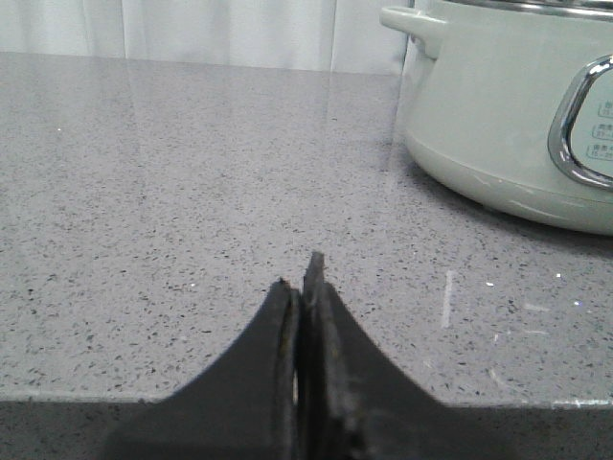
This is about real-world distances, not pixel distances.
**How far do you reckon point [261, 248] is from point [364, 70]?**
55.1 centimetres

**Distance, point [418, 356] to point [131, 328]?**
12.7 centimetres

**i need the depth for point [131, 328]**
21.0 centimetres

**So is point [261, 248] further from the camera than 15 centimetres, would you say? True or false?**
true

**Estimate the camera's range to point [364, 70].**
75.4 centimetres

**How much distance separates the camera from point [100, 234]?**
27.9 centimetres

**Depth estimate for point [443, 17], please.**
31.5 centimetres

